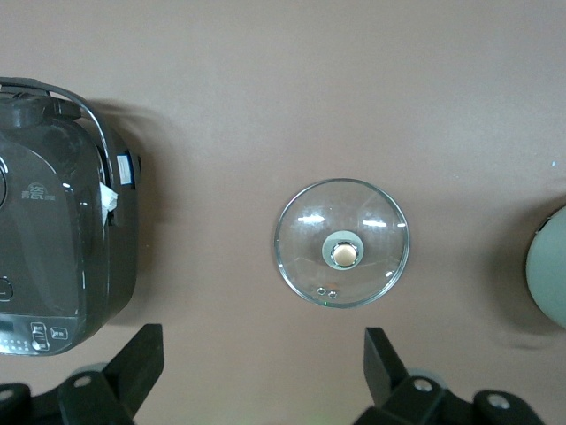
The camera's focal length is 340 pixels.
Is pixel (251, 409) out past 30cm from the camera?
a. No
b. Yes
b
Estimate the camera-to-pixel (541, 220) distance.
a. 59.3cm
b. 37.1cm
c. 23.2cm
a
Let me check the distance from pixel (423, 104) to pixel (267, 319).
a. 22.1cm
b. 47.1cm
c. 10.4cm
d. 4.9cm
b
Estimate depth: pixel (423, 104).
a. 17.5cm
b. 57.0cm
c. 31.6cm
b
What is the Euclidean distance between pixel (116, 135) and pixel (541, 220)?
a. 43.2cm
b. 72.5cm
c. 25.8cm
b
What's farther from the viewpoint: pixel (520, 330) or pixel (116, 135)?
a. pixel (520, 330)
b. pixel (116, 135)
a
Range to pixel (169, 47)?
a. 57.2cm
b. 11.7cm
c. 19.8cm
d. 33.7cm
a
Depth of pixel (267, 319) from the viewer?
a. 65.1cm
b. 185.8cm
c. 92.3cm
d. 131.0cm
a
